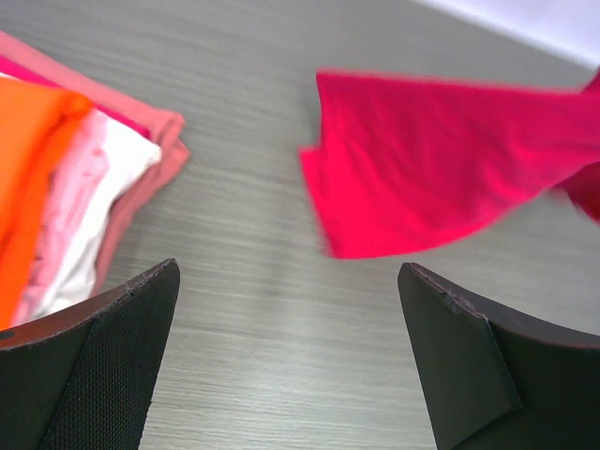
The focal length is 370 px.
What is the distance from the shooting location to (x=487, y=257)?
0.423m

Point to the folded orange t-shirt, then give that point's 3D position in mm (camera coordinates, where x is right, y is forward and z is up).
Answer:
[28, 141], at (-164, 220, 52)

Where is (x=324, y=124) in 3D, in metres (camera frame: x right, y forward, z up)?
(0.026, 0.404, 0.113)

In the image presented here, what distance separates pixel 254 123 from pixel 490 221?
0.292 meters

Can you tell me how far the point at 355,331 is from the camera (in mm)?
362

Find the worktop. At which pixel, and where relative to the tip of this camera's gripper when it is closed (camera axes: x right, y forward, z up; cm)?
(245,310), offset (-4.8, 19.1, -5.9)

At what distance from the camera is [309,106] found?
1.353 ft

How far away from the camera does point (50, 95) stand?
0.238m

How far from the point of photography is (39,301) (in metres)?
0.235

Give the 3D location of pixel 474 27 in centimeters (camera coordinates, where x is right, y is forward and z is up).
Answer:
(24.5, 51.3, 28.1)

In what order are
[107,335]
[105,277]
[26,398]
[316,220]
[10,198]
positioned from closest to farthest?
[26,398], [107,335], [10,198], [105,277], [316,220]

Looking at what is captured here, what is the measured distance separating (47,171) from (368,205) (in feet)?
0.936

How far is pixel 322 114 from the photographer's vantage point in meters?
0.408

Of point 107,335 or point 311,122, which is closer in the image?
point 107,335

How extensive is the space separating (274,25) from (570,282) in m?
0.472

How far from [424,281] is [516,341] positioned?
0.051 metres

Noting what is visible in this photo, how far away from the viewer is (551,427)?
67mm

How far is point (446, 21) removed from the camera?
1.644 feet

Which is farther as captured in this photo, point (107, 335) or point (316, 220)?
point (316, 220)
